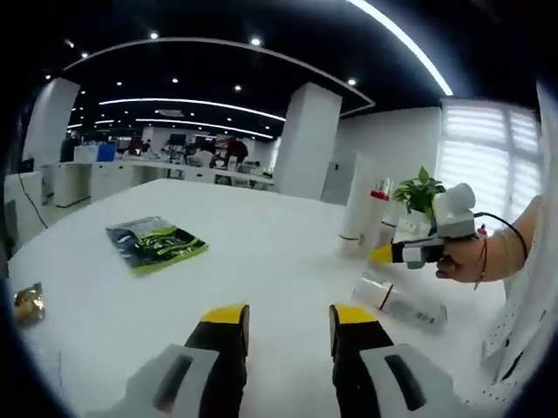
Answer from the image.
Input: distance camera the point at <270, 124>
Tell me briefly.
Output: I'd estimate 188.9 inches.
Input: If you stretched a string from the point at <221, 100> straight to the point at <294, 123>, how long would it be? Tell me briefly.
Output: Approximately 92.0 inches.
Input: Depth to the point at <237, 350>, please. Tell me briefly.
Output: That's 2.5 inches.
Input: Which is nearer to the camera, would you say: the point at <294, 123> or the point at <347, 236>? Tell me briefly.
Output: the point at <347, 236>
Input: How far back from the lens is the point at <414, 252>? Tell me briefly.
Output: I'd estimate 8.5 inches.
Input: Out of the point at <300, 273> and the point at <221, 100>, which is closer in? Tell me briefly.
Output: The point at <300, 273> is closer to the camera.
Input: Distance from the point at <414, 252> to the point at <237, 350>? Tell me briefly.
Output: Just about 10.1 inches.
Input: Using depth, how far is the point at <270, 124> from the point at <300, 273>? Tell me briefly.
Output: The distance is about 212.8 inches.
